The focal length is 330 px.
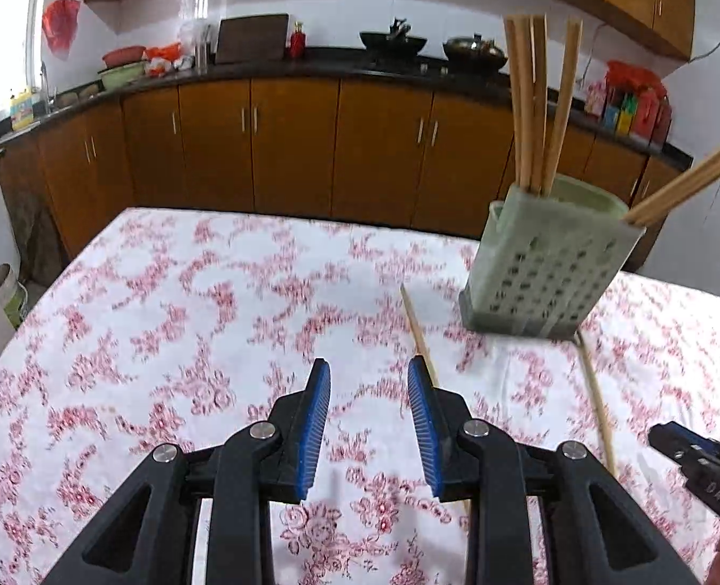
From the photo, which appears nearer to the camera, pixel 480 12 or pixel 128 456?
pixel 128 456

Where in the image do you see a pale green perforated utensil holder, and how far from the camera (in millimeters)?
[547,263], 235 millimeters

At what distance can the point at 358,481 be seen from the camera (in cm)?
18.6

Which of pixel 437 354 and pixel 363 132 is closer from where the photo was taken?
pixel 437 354

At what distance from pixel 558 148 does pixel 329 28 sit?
183.7 centimetres

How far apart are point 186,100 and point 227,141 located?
0.300m

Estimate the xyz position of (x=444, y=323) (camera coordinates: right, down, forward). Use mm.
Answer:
(79, 29, 299)

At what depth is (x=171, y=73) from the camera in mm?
1317

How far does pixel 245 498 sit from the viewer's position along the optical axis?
0.057m

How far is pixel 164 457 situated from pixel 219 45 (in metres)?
2.103

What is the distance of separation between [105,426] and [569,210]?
381 mm

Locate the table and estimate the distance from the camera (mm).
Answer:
(157,338), 250 mm

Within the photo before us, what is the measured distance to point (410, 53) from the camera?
1193mm

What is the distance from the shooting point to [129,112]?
1.175 m

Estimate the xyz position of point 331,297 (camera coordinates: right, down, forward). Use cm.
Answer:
(-2.7, 0.4, 31.2)

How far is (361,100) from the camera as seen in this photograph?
1.172 meters

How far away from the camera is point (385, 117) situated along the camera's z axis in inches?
47.74

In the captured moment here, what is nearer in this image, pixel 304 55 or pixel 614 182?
pixel 614 182

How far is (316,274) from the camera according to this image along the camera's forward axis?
1.082 ft
